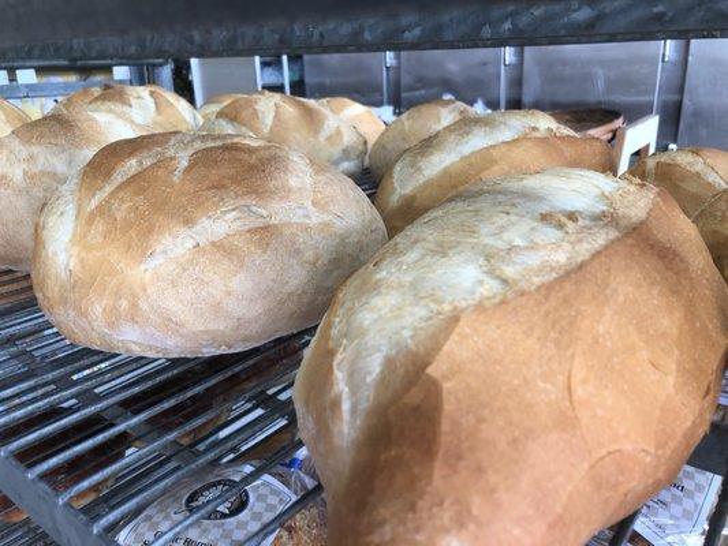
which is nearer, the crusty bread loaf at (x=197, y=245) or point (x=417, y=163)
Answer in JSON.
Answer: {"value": "crusty bread loaf at (x=197, y=245)"}
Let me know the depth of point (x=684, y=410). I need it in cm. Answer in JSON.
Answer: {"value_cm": 54.6}
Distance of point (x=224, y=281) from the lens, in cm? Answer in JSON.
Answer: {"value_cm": 67.6}
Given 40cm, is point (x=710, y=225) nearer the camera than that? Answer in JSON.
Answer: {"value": false}
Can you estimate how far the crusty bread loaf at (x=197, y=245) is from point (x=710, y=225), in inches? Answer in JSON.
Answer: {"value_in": 14.3}
